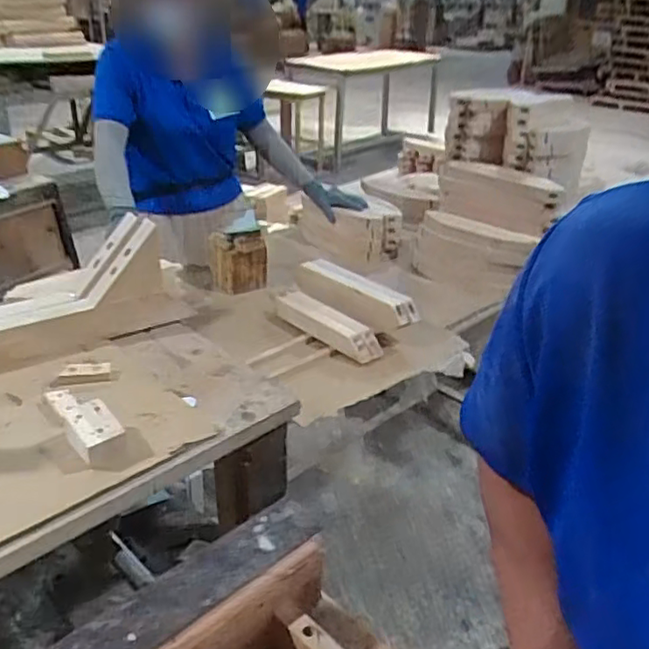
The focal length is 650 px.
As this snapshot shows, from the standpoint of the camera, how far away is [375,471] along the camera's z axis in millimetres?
2086

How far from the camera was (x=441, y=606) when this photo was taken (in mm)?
1677

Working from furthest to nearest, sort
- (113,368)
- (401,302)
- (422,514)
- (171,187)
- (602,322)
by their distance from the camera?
(422,514) → (171,187) → (401,302) → (113,368) → (602,322)

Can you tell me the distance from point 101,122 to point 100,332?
92.5 cm

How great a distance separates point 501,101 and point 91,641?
66.54 inches

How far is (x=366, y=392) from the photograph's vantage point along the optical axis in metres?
1.217

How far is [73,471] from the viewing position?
55.7 centimetres

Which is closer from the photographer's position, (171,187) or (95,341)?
(95,341)

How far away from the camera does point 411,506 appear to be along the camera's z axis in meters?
1.991

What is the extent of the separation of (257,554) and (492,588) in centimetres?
133.7

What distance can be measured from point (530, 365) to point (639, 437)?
0.219ft

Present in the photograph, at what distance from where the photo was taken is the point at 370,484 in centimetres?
204.9

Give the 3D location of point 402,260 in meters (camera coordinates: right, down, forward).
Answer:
(0.213, -0.175, 1.756)

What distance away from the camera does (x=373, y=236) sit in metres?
1.818

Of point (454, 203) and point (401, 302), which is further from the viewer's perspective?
point (454, 203)

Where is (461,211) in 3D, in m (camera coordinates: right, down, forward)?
(0.338, -0.280, 1.597)

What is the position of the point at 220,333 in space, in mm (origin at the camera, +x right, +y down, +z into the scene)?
(-229, 20, 1430)

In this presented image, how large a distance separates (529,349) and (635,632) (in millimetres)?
132

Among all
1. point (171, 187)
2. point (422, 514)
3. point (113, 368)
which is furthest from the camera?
point (422, 514)

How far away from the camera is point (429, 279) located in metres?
1.679

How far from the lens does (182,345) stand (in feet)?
2.511

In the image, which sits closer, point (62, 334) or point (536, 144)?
point (62, 334)

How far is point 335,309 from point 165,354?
686 millimetres
